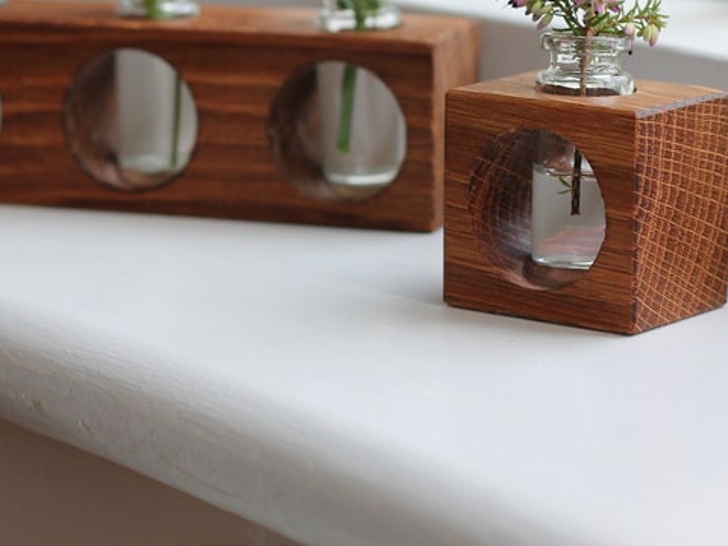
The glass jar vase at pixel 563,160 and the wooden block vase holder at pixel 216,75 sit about 138 millimetres from each other.
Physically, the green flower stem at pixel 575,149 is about 45 millimetres in length.
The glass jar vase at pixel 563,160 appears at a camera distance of 699 millimetres.
